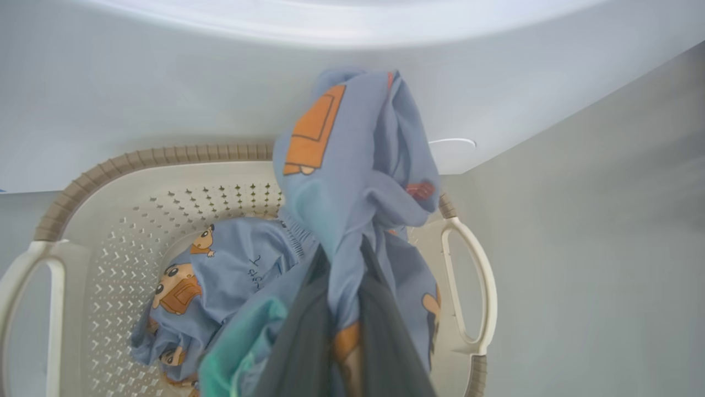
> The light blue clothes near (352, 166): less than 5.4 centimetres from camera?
No.
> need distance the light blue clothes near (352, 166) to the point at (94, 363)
Estimated: 21.6 centimetres.
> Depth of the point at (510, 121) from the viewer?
It's about 27.8 centimetres away.
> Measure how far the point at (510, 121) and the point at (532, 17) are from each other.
Around 15.2 centimetres.
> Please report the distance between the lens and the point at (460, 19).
14.7 centimetres or so.
